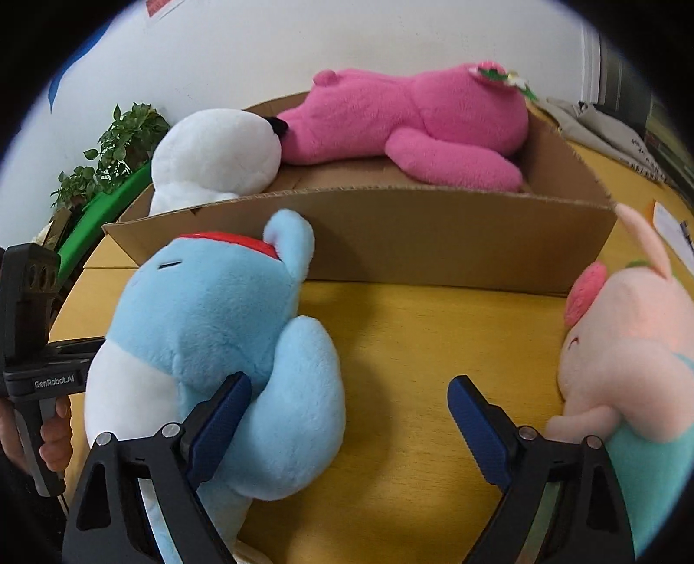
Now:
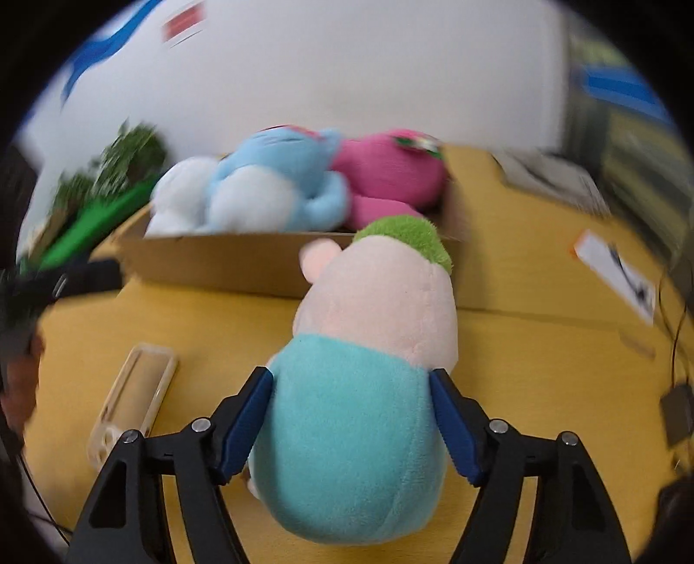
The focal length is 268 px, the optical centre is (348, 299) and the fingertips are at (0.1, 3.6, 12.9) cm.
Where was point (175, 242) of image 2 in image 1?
[191, 214]
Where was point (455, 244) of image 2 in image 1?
[604, 214]
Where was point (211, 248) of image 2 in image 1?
[245, 216]
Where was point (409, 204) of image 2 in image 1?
[495, 154]
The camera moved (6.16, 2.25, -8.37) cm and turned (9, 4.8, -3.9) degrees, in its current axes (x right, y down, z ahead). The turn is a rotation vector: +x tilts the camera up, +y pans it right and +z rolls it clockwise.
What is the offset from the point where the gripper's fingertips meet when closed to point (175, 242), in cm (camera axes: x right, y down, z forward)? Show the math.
In image 1: (191, 214)
Lens distortion: too large to triangulate
Depth by eye ≈ 24.0 cm
Right of the camera ≈ -18.8 cm
Down from the camera ≈ -6.1 cm
Offset = (right, down, depth) - fingertips = (-18.8, -6.1, 24.0) - (0.1, 3.6, 12.9) = (-18.9, -9.7, 11.1) cm
Would closing now pinch that exact spot? no
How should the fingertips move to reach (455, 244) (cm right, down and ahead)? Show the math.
In image 1: (604, 214)
Lens distortion: too large to triangulate
Depth by eye ≈ 18.6 cm
Right of the camera ≈ 8.0 cm
Down from the camera ≈ -4.1 cm
Offset = (right, down, depth) - fingertips = (8.0, -4.1, 18.6) - (0.1, 3.6, 12.9) = (7.9, -7.7, 5.7) cm
Would closing now pinch that exact spot? no
